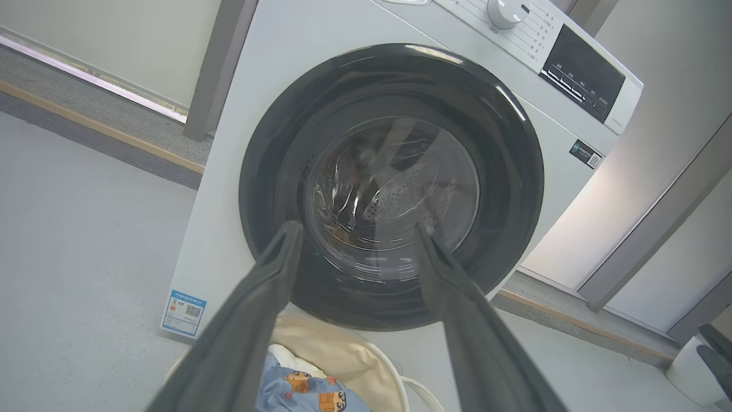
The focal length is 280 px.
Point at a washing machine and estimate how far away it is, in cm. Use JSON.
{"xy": [430, 112], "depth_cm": 42.4}
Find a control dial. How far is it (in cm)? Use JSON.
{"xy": [509, 18], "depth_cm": 37.9}
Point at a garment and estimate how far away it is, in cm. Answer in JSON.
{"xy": [293, 392], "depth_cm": 42.9}
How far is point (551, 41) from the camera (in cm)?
41.0
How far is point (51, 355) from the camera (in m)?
0.448
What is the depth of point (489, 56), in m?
0.409
